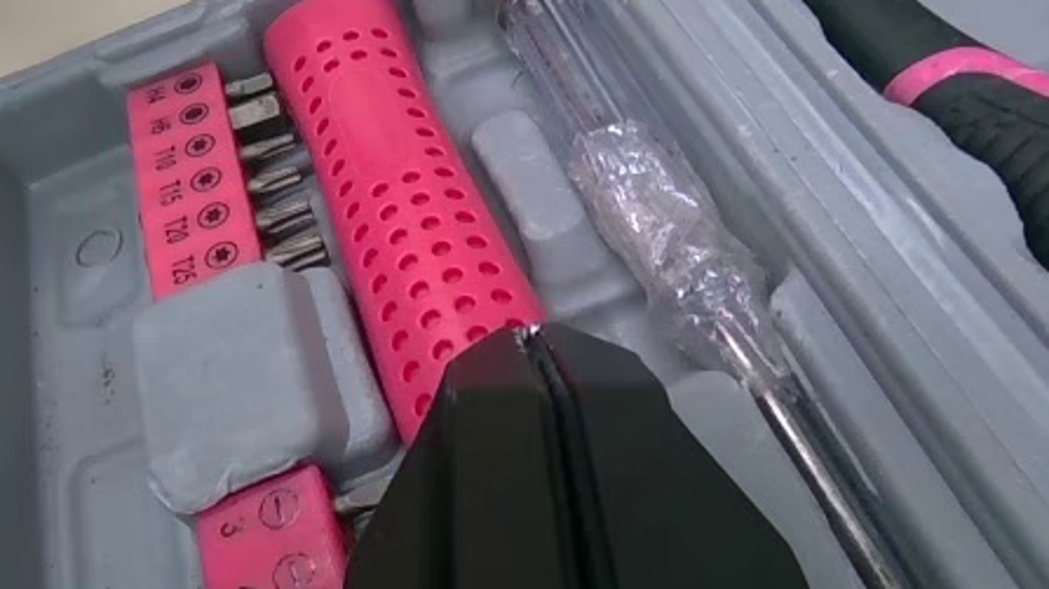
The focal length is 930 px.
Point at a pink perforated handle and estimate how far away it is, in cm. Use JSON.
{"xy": [390, 207], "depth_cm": 12.5}
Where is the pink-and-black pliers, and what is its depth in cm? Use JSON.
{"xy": [998, 104], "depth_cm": 11.3}
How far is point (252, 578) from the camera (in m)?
0.10
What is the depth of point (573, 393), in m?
0.08
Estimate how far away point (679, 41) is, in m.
0.13
